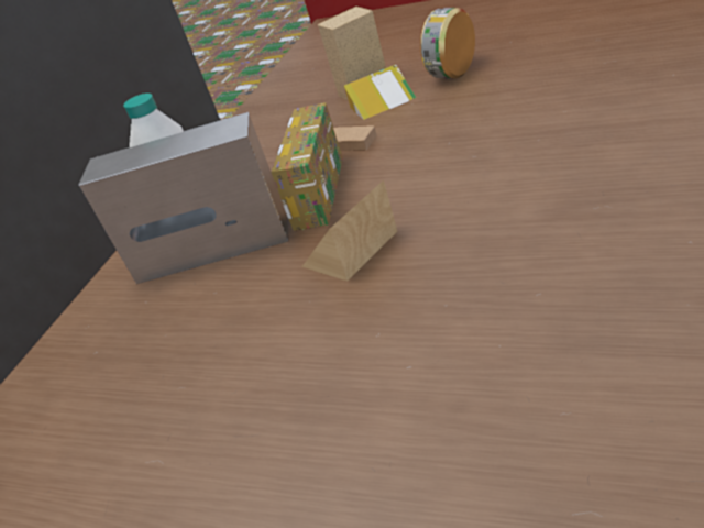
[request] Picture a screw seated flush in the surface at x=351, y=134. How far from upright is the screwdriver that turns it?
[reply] 1°
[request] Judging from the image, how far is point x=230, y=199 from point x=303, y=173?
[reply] 74 mm
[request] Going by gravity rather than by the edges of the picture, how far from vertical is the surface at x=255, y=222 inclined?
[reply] 0°
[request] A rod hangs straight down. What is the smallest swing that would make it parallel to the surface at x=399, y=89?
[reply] 57°
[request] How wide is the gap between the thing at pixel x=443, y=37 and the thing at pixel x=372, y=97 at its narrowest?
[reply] 29 mm
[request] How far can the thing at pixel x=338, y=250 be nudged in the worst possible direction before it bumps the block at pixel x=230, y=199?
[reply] 43 mm
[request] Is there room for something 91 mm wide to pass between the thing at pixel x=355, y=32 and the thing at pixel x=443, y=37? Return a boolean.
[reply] false
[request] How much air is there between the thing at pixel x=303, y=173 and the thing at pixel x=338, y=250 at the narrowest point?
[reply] 19 mm
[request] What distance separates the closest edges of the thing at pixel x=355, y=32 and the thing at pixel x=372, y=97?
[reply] 10 mm
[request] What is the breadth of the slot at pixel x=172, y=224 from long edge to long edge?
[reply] 17 mm
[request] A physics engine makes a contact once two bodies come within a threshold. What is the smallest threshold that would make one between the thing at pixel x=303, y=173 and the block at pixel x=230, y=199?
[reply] 6 mm
